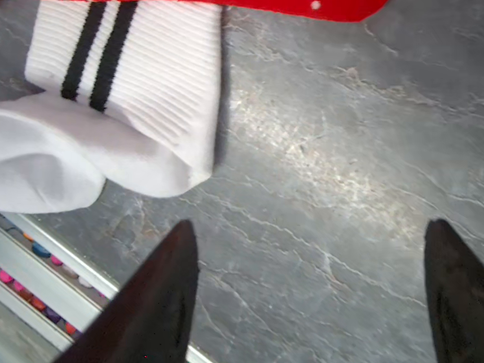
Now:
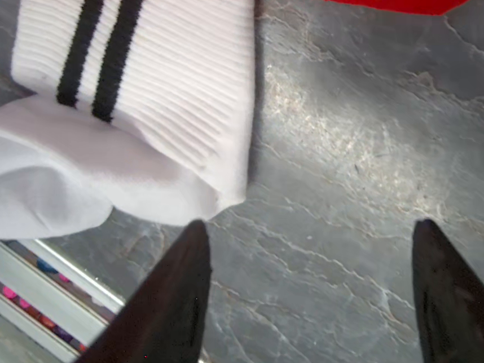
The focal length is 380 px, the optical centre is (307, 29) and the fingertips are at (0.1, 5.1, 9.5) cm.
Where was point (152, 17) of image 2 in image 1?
[141, 26]
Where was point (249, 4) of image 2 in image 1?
[216, 15]
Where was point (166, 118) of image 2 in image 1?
[149, 106]
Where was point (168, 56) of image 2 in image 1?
[153, 56]
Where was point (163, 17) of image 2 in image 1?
[150, 26]
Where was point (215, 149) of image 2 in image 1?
[187, 130]
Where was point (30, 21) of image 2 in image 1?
[44, 30]
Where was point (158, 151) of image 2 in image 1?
[142, 133]
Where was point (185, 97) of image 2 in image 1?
[164, 90]
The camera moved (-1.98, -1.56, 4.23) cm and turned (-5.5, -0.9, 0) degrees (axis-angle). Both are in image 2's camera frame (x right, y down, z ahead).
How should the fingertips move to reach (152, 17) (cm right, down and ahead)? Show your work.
Match in image 1: (141, 26)
Lens distortion: small
Without the rotation = (141, 26) rotated by (5.5, 0.9, 0) degrees = (147, -10)
Disparity in y = -10 - 17 = -27 px
Pixels from centre = -10 - 29 = -39 px
Depth = (focal length * move down - pixels from centre * move ahead) / disparity = (380 * (-1.56) - (-39) * 4.23) / (-27) = (-592.8 - (-164.97)) / (-27) = -427.83 / (-27) = 15.8 cm
Right of the camera = (x - centre x) * depth / focal length = (152 - 307) * 15.8 / 380 = -6.4 cm
Down from the camera = (y - centre y) * depth / focal length = (17 - 29) * 15.8 / 380 = -0.5 cm
Offset = (right, down, depth) - fingertips = (-6.4, -0.5, 15.8) - (0.1, 5.1, 9.5) = (-6.5, -5.6, 6.3) cm
Between the fingers? no
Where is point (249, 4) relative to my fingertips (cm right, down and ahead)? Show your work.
Match in image 1: (216, 15)
Lens distortion: small
Without the rotation = (216, 15) rotated by (5.5, 0.9, 0) degrees = (222, -22)
Disparity in x = 222 - 249 = -27 px
Pixels from centre = 222 - 307 = -85 px
Depth = (focal length * move right - pixels from centre * move ahead) / disparity = (380 * (-1.98) - (-85) * 4.23) / (-27) = (-752.4 - (-359.55)) / (-27) = -392.85 / (-27) = 14.6 cm
Right of the camera = (x - centre x) * depth / focal length = (249 - 307) * 14.6 / 380 = -2.2 cm
Down from the camera = (y - centre y) * depth / focal length = (4 - 29) * 14.6 / 380 = -1.0 cm
Offset = (right, down, depth) - fingertips = (-2.2, -1.0, 14.6) - (0.1, 5.1, 9.5) = (-2.3, -6.1, 5.1) cm
Between the fingers? no
